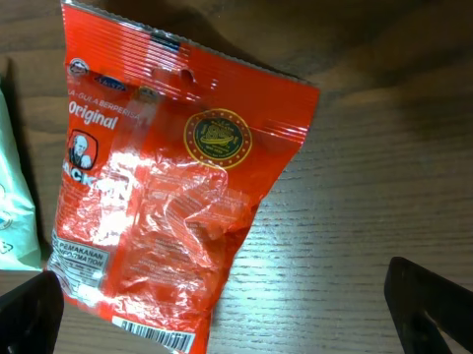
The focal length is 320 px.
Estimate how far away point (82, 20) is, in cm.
12.9
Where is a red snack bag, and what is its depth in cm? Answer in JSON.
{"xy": [166, 187], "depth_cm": 13.9}
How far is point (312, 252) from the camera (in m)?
0.165
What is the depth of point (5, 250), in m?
0.195
